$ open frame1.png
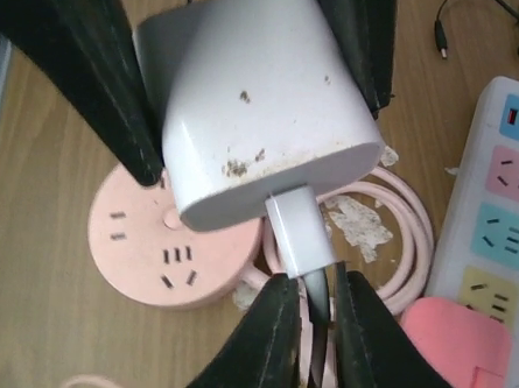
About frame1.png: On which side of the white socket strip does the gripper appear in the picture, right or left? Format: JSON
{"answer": "left"}
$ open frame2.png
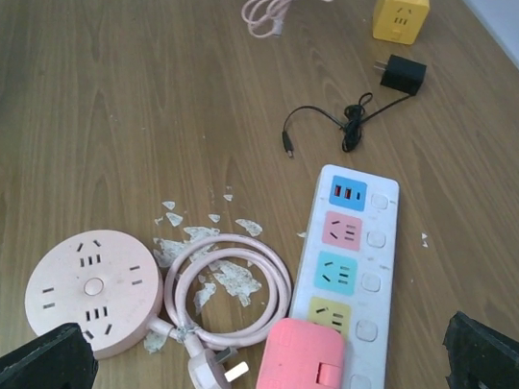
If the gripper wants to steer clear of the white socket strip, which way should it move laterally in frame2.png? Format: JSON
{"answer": "left"}
